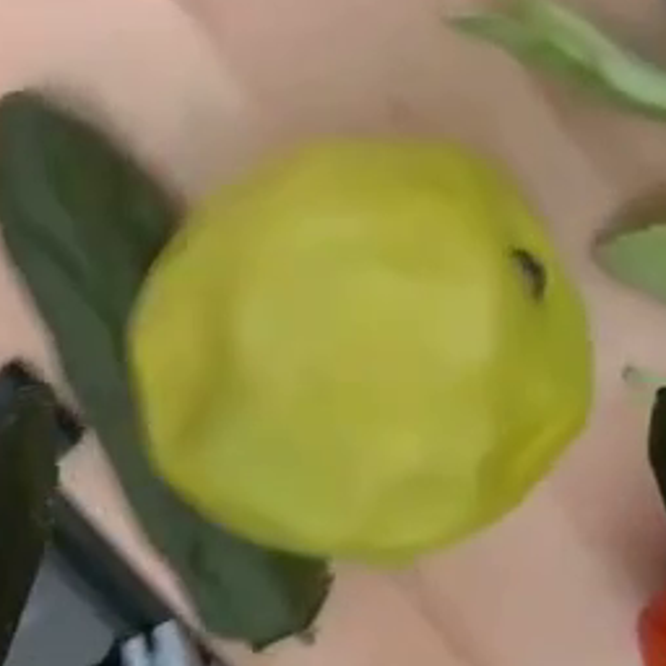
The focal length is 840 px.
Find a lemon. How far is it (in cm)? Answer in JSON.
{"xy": [360, 334], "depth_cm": 11.9}
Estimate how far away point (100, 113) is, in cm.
17.8
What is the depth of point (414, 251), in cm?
11.6
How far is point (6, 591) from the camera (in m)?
0.09
